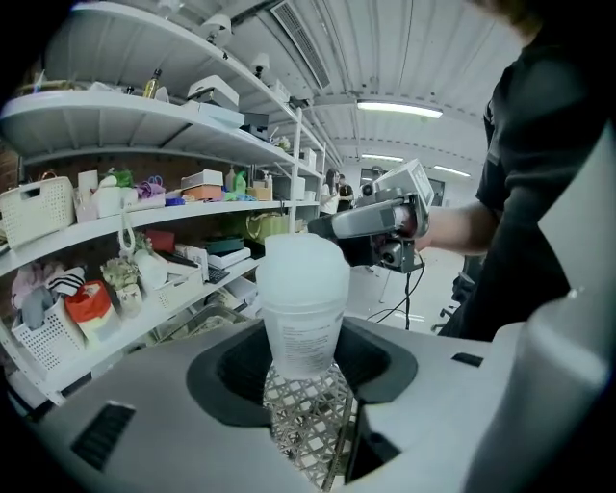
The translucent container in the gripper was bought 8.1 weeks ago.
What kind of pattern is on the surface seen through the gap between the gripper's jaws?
It has a repeating lattice pattern of light diamond shapes.
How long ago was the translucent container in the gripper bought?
8.1 weeks ago
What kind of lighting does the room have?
Bright ceiling strip lights
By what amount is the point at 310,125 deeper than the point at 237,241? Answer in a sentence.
Taking the point at 237,241 as the reference, the point at 310,125 is farther away by 52.3 inches.
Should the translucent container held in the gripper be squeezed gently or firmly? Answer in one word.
Gently
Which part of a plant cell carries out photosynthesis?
The chloroplast
